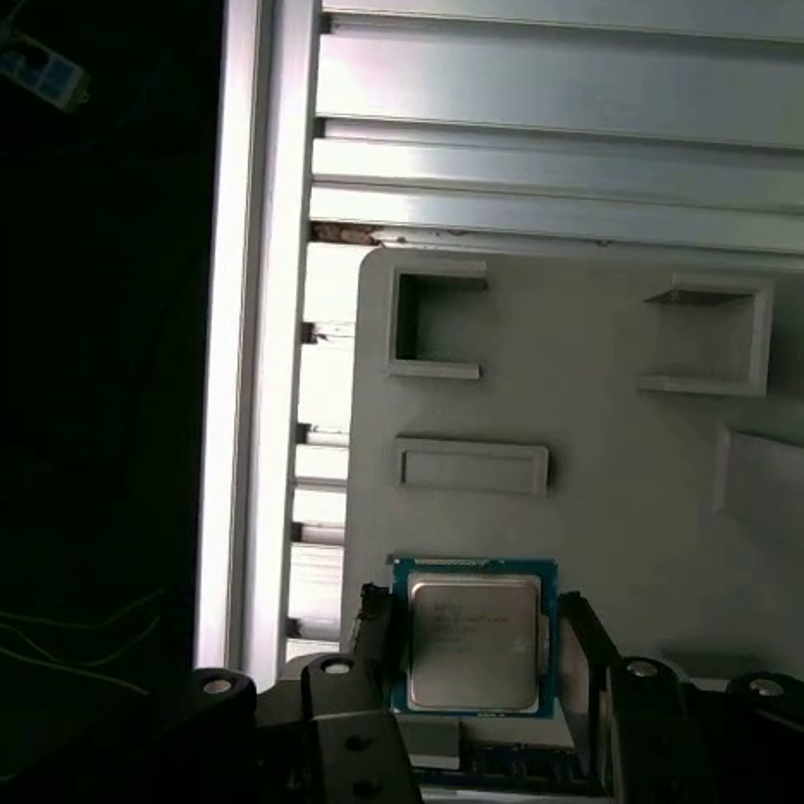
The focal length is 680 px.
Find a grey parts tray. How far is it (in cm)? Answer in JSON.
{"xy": [555, 455], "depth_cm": 26.2}
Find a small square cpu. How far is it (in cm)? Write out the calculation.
Location: (477, 658)
Edges: (472, 713), (476, 560)
Span in pixels = √((476 - 472)² + (713 - 560)²) = 153 px
True span ≈ 3.5 cm
Distance = focal length × true span / span in pixels = 680 × 3.5 / 153 = 15.6 cm
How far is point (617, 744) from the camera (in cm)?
9.0
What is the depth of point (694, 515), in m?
0.262
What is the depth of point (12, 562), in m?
1.141
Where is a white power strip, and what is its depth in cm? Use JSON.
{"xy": [61, 81], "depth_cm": 107.1}
